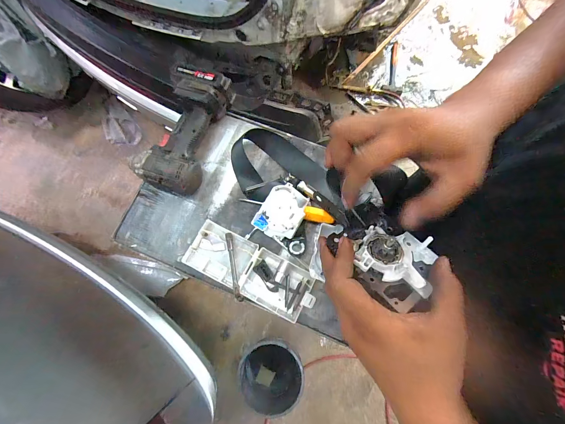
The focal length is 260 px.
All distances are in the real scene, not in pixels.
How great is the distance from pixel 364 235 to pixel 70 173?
2.022 m

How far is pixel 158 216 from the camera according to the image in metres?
0.492

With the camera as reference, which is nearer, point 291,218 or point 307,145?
point 291,218

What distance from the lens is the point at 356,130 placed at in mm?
231

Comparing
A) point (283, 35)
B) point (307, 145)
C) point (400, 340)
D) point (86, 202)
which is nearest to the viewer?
point (400, 340)

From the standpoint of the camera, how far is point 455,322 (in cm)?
21.1

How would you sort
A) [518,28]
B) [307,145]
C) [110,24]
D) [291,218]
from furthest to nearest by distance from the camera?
[518,28]
[110,24]
[307,145]
[291,218]

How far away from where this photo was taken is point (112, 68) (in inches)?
40.81

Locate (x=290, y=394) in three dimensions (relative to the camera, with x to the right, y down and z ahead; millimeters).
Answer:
(35, 772, 1102)

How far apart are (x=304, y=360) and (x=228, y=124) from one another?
1130 mm

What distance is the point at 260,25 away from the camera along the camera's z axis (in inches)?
32.12

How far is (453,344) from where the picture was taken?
0.678ft

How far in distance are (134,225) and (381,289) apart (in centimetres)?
44.8

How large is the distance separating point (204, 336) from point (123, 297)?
484mm

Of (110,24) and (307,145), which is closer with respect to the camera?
(307,145)

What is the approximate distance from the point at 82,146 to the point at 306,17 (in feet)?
4.958

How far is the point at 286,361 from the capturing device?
3.889 ft

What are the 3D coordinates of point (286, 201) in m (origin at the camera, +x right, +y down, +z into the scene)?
(0.007, -0.019, 0.443)

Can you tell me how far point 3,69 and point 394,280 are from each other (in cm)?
185.7

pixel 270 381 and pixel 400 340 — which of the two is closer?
pixel 400 340

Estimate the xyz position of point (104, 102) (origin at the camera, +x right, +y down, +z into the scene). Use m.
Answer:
(-1.031, -0.635, 1.510)

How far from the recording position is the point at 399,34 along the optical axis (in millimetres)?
1703

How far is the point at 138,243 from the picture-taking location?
19.13 inches
